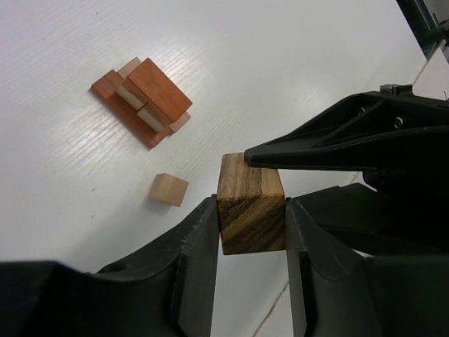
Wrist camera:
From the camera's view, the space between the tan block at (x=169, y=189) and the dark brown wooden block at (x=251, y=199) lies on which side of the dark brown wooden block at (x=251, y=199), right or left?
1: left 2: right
1: left
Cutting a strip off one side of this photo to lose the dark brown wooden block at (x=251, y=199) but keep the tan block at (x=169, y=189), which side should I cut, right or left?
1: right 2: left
1: right
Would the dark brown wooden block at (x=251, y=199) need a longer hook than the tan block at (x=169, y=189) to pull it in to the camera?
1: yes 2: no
2: no
